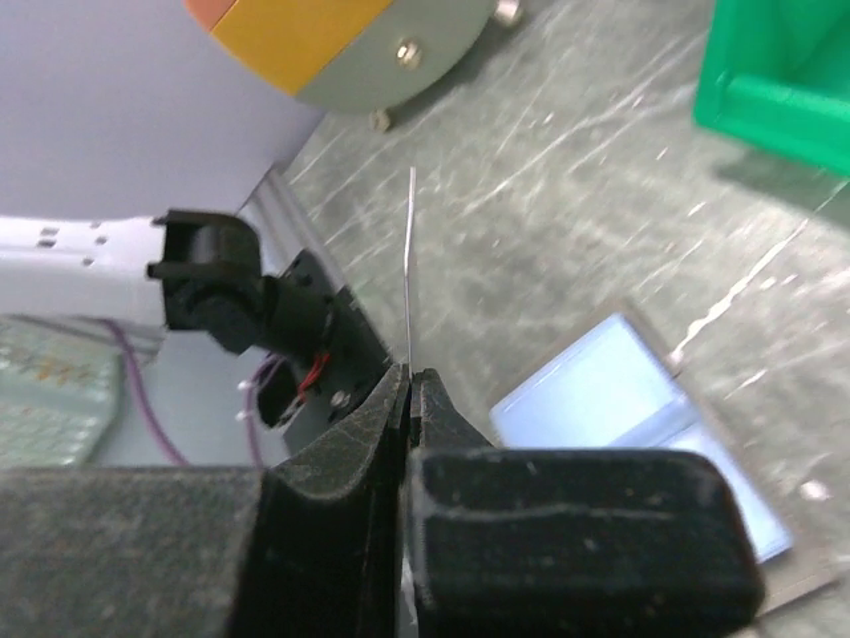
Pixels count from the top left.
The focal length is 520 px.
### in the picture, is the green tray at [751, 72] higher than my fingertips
yes

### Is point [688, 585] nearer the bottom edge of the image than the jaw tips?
yes

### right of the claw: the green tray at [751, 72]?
yes

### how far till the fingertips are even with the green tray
approx. 178 mm

